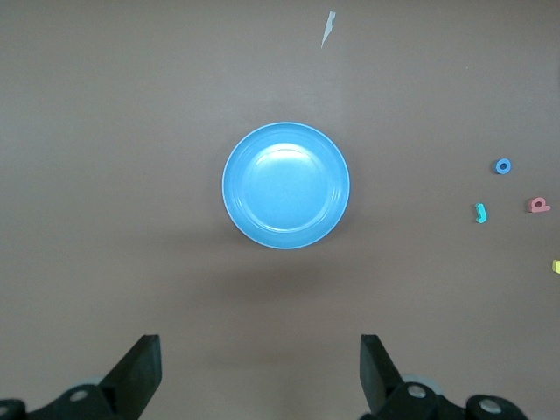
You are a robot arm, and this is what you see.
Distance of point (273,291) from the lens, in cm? Estimated at 57.6 cm.
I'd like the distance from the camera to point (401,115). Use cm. That's 53.8 cm.
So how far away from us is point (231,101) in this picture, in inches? About 20.7 in from the camera.
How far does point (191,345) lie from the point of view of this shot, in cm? I'd say 58.5 cm.
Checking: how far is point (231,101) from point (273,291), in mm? It comes to 317 mm.
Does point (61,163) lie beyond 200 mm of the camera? yes
